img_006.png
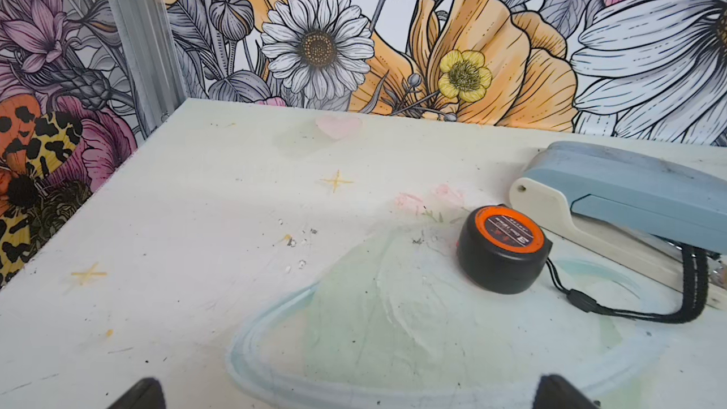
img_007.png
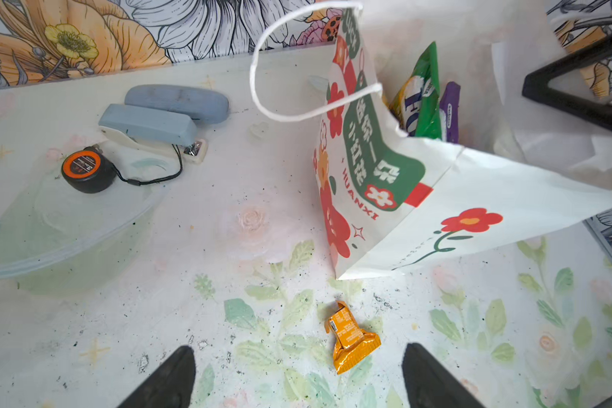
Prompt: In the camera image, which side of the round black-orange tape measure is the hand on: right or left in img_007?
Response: Right.

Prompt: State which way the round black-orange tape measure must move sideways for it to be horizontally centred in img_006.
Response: Left.

